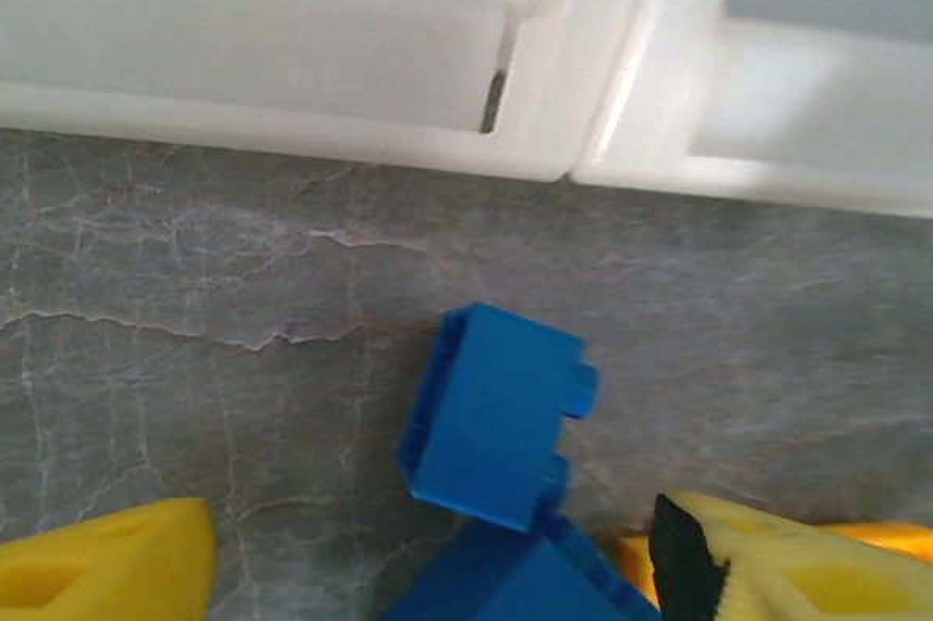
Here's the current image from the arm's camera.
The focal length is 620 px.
vertical offset, wrist-cam image, gripper line to the blue studded plastic brick at x=506, y=378
Answer in cm. Leave out the unit. Use signs: + is up.
Answer: +1.8
How far does the hand have to reach forward to get level with the blue studded plastic brick at x=506, y=378 (cm)? Leave out the unit.
Answer: 1.3
side-to-side offset of the blue studded plastic brick at x=506, y=378 from fingertips
Answer in cm. Leave out the unit. Positive means right.
Answer: +1.2
